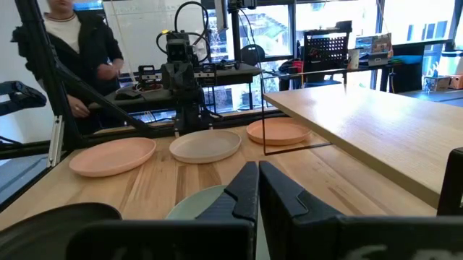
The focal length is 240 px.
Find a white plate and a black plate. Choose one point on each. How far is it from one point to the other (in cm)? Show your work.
White plate: at (206, 146), depth ≈ 63.6 cm
Black plate: at (36, 238), depth ≈ 34.1 cm
Gap across the image ≈ 24.3 cm
Depth gap = 63.6 - 34.1 = 29.5 cm
Total distance = sqrt(gap across the image^2 + depth gap^2) = sqrt(24.3^2 + 29.5^2) = 38.2 cm
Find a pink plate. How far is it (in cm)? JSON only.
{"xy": [111, 158], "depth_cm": 61.1}
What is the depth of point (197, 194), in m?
0.404
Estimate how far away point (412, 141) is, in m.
0.220
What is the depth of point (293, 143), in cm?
60.2
